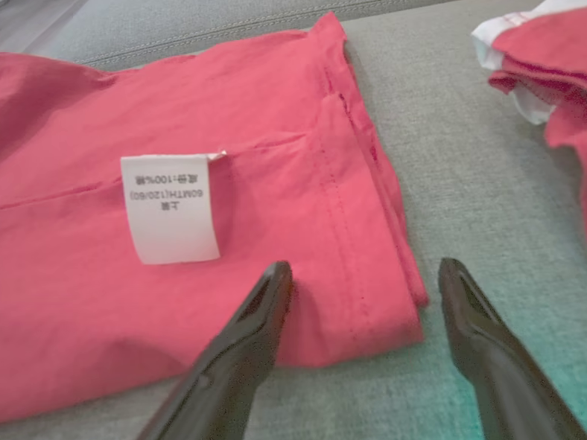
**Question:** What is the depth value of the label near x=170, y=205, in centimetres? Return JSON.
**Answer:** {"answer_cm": 12.0}

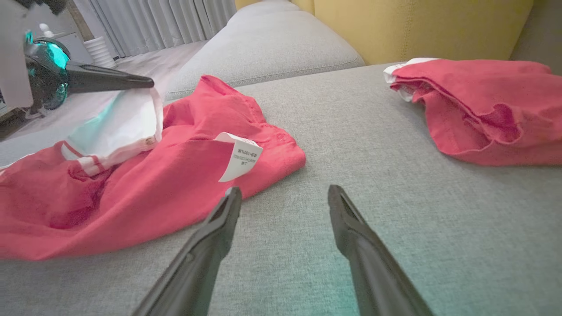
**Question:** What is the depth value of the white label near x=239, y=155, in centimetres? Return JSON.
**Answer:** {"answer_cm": 15.1}

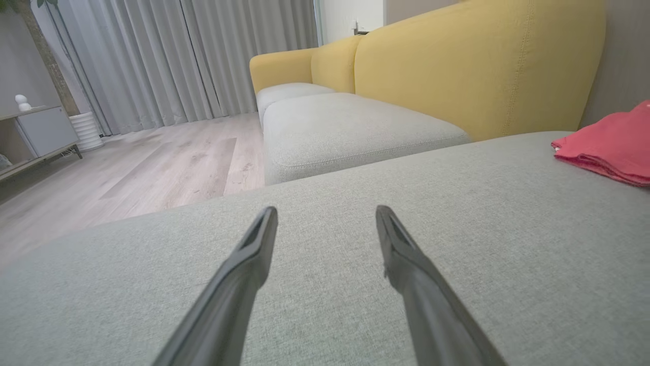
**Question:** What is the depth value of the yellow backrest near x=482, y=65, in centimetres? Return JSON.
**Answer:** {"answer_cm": 65.0}

